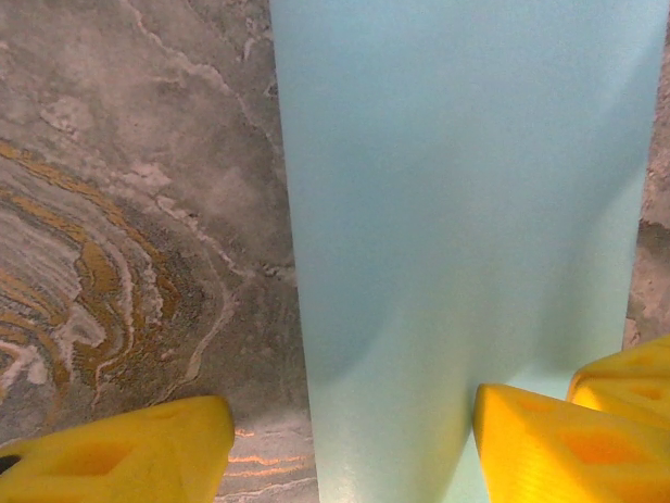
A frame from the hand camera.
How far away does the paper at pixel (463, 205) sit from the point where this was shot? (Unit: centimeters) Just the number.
8.9
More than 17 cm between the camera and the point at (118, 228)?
No.
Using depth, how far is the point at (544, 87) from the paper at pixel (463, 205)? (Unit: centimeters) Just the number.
2.9
